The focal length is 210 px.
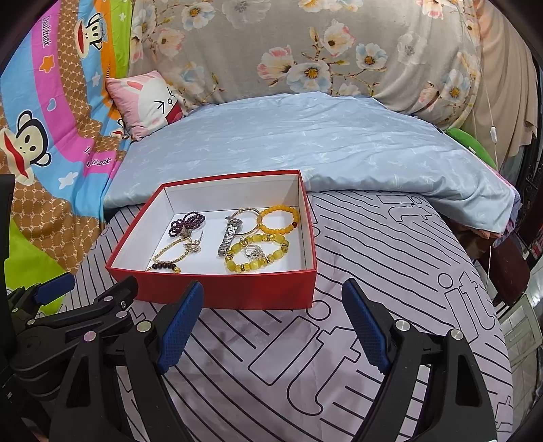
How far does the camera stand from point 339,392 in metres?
0.137

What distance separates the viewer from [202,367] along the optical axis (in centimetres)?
16.4

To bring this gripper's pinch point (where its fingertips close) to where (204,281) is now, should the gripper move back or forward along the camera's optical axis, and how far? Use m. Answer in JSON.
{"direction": "forward", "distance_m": 0.044}

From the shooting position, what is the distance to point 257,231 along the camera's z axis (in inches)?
11.89

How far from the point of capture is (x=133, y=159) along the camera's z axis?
0.518 metres

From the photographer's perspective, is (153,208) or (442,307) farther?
(153,208)

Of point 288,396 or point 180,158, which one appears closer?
point 288,396

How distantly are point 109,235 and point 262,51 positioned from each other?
3.193 ft

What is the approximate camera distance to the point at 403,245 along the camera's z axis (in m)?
0.252

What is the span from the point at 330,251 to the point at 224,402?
0.211 m

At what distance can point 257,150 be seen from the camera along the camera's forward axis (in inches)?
17.42

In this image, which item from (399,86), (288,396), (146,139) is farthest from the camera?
(399,86)

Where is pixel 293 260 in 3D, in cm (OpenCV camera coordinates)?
(2.5, 3.9, 25.5)

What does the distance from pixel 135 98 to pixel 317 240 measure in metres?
0.918

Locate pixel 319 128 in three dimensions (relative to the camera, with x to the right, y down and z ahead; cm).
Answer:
(13.7, -29.0, 55.3)

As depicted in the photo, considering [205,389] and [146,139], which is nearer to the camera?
[205,389]

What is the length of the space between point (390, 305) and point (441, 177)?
1.074 ft

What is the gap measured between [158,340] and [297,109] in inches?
35.16

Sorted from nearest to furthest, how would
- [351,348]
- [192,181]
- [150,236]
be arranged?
[351,348], [150,236], [192,181]

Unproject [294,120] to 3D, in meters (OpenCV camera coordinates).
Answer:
(0.072, -0.363, 0.639)

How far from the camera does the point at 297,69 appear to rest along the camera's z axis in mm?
803

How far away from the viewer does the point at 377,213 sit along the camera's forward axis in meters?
0.306

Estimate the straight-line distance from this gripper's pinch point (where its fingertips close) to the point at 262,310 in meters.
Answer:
0.094

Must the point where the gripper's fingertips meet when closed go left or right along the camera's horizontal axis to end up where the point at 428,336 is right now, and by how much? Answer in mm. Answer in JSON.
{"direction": "right", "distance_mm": 62}

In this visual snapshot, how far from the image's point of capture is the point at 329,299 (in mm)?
211

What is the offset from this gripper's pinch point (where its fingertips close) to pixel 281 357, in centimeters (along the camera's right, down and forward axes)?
(0.7, 8.3, 4.1)

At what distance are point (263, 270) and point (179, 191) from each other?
0.198m
